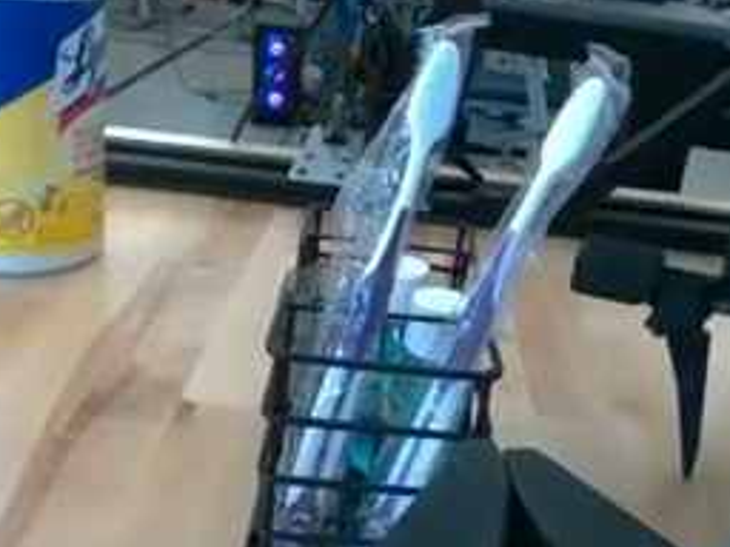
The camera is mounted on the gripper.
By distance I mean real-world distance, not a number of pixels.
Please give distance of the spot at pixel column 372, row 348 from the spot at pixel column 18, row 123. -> Roughly 34.6 cm.
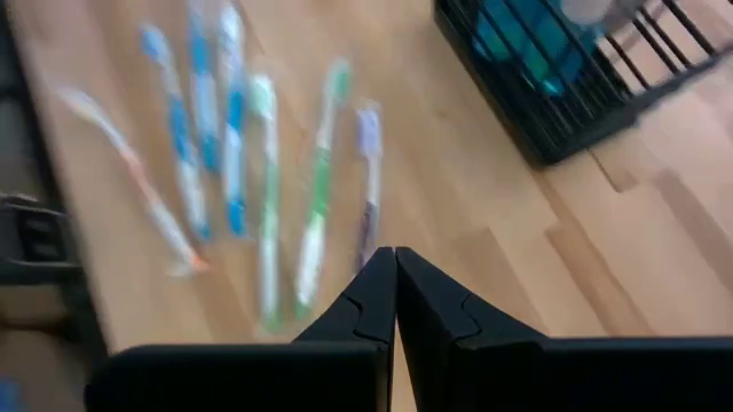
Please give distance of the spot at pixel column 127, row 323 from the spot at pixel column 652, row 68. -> Roughly 41.2 cm.
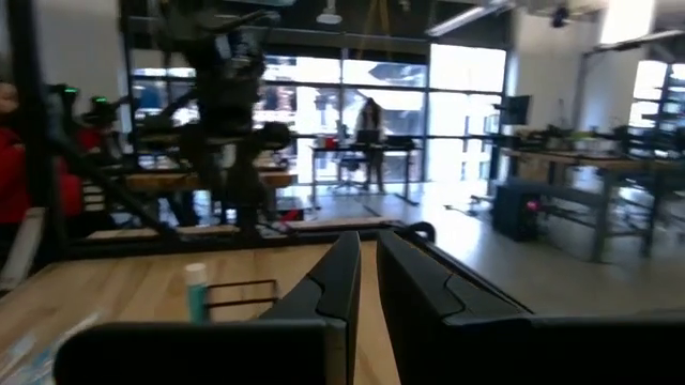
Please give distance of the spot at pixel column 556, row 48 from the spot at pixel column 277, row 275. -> Roughly 565.3 cm.
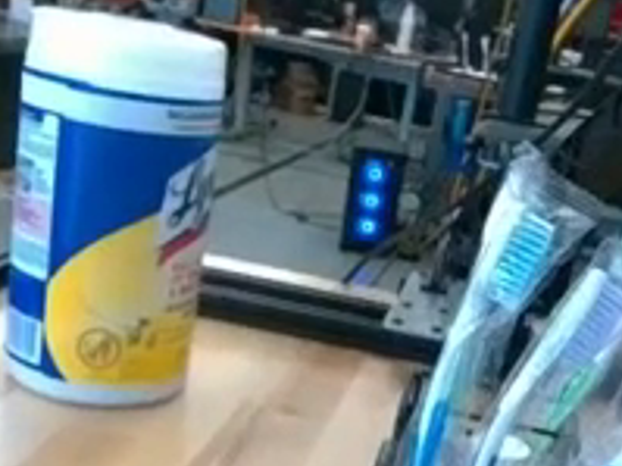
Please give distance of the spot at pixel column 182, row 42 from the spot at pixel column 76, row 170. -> Roughly 9.7 cm.
